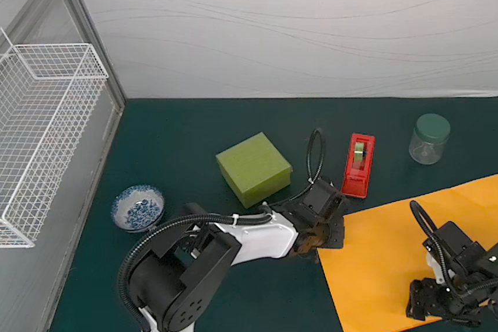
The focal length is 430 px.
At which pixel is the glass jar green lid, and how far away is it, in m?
(429, 134), 1.035 m
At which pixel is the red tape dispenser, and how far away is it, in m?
(357, 181), 0.993 m
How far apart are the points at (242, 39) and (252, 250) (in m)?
0.666
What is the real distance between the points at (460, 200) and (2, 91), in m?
0.973
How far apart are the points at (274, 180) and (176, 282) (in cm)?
51.3
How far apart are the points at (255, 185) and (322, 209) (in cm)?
25.8
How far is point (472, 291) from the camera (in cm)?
60.2
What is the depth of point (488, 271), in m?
0.591
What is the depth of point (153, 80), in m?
1.237
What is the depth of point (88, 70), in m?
0.770
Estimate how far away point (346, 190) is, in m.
1.021
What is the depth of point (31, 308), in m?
0.859
